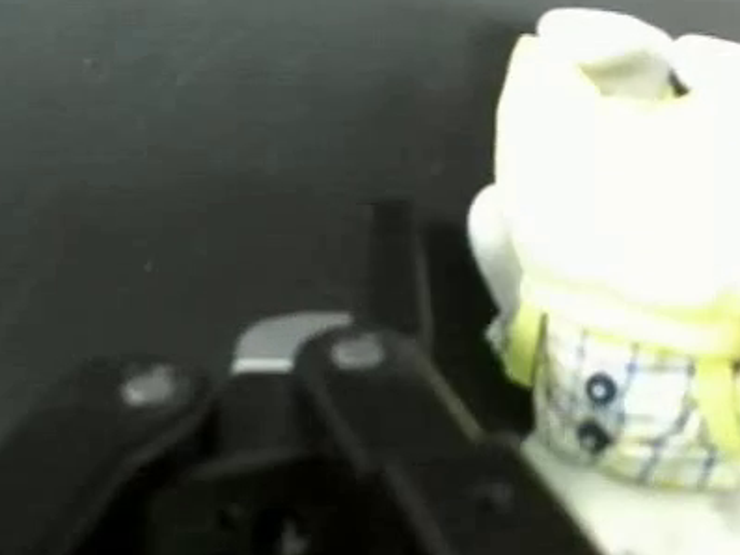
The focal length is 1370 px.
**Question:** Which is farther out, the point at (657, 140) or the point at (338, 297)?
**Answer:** the point at (338, 297)

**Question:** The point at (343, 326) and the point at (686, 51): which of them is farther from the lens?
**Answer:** the point at (686, 51)

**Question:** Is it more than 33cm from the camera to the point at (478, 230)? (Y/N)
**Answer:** N

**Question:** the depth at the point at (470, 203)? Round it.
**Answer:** around 18cm

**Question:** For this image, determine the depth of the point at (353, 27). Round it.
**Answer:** around 17cm

